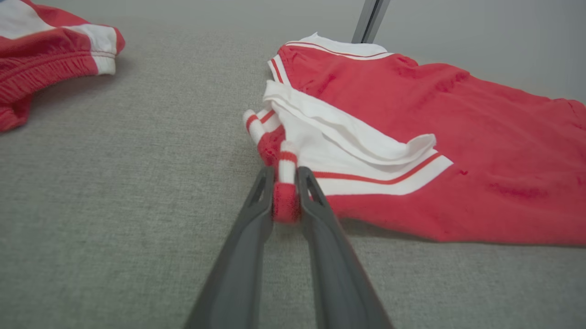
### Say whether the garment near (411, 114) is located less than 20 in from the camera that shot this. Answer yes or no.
Yes.

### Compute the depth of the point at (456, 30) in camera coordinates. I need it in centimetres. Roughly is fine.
About 63 cm.

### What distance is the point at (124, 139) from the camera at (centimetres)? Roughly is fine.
About 16 cm.

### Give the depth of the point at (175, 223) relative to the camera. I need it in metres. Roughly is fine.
About 0.13 m.

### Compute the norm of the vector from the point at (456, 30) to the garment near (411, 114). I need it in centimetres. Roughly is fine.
About 63 cm.

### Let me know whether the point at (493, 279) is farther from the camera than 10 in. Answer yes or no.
No.

